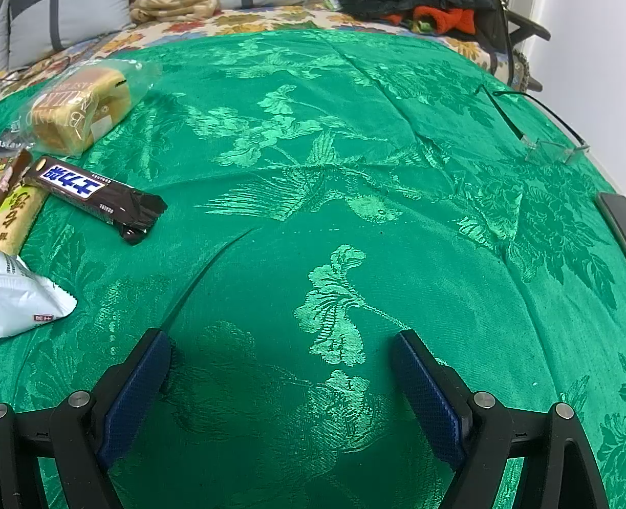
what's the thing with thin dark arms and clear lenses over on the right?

it's a pair of glasses.

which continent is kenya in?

kenya is in africa.

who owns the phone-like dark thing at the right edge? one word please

unknown

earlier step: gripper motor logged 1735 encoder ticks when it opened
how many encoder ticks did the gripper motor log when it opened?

1735 encoder ticks

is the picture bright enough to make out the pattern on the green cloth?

yes, the lighting is bright enough to see the shiny floral pattern clearly.

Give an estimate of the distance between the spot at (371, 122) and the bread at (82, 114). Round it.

8 in.

